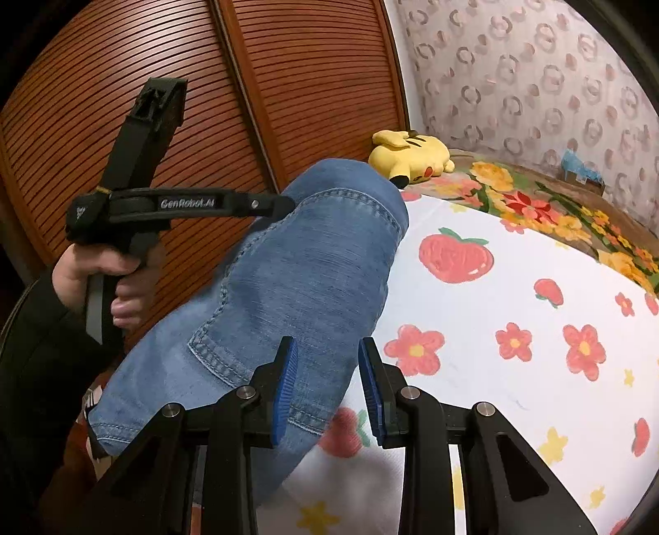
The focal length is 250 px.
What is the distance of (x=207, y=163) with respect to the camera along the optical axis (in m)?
0.596

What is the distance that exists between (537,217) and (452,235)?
74.5 cm

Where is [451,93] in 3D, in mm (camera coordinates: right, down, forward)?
(940, -1427, 1410)

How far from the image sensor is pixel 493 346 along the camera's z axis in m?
0.182

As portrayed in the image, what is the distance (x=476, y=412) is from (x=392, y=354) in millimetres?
135

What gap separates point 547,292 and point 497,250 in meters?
0.079

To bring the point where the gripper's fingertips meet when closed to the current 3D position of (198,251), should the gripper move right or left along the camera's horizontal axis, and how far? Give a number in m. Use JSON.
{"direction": "left", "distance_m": 0.357}

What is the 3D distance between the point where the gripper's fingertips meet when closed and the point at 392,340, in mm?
100

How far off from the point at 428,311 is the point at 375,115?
973mm

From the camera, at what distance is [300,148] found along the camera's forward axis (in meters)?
0.743

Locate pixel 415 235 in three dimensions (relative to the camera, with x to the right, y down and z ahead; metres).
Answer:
(0.106, -0.056, 0.295)

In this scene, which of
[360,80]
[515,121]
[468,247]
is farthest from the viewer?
[515,121]

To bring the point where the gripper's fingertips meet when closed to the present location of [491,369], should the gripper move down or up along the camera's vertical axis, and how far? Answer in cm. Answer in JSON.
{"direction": "down", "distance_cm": 3.2}

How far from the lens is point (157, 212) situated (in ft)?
0.491

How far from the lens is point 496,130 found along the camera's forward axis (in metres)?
1.353

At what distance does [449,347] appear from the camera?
194 millimetres

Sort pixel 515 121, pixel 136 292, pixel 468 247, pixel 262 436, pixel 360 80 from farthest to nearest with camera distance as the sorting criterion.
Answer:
pixel 515 121
pixel 360 80
pixel 468 247
pixel 136 292
pixel 262 436

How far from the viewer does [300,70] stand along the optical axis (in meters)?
0.606

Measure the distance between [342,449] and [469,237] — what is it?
26.0 cm

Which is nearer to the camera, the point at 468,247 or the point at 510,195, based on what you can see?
the point at 468,247

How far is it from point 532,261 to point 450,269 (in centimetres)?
10.6

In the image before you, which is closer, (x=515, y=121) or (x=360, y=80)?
(x=360, y=80)

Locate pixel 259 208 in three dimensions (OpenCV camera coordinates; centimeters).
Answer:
(-4.9, -5.5, 18.3)

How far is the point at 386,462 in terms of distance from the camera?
137mm

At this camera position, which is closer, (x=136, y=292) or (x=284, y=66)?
(x=136, y=292)

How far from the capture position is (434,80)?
1.420m

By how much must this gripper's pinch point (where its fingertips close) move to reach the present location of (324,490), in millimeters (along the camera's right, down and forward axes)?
(-2, 97, 0)
